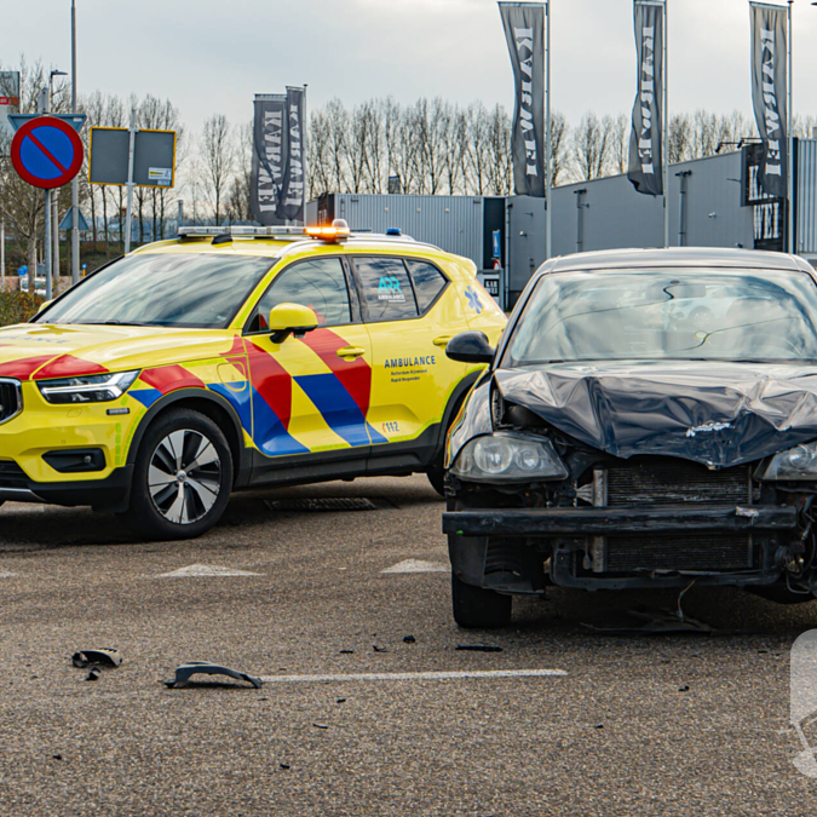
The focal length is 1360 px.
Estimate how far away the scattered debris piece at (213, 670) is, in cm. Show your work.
Edges: (164, 682), (263, 683)
Physical size ≈ 34.4 cm
Size in pixels = √((263 − 164)² + (683 − 682)²) = 99 px
Distance from the camera = focal length × physical size ÷ size in pixels = 1360 × 34.4 ÷ 99 = 472.6 cm
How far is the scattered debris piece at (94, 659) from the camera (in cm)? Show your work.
Edges: (72, 658), (122, 657)
Physical size ≈ 18.5 cm
Size in pixels = √((122 − 72)² + (658 − 657)²) = 50 px
Distance from the camera = focal length × physical size ÷ size in pixels = 1360 × 18.5 ÷ 50 = 503.2 cm
